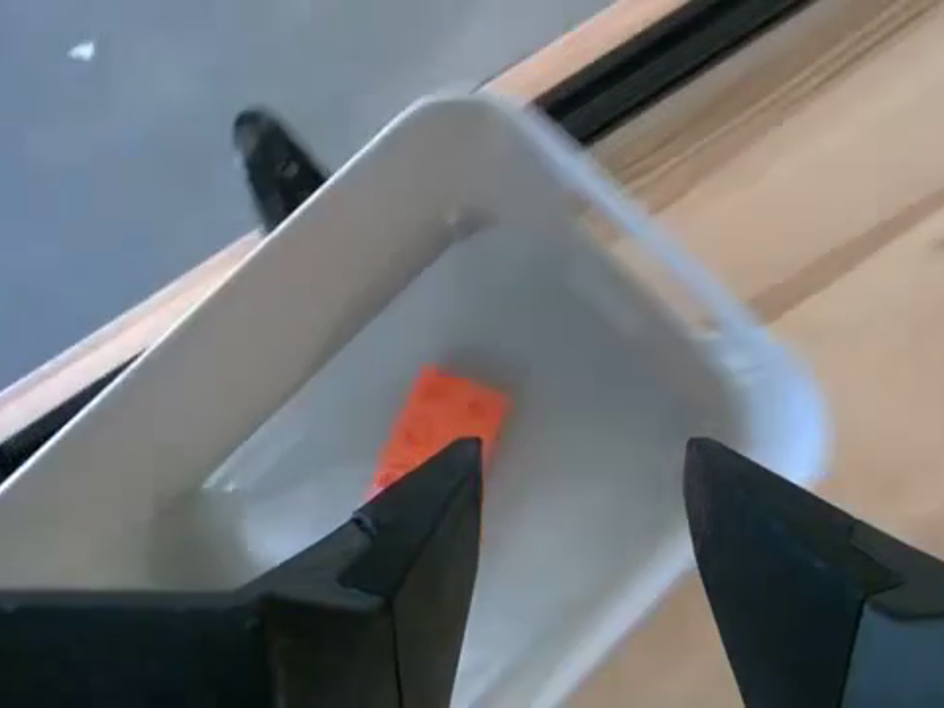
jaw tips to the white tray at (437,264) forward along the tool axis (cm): 14.1
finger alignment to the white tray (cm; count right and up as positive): [-4.8, +0.7]
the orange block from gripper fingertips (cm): 12.0
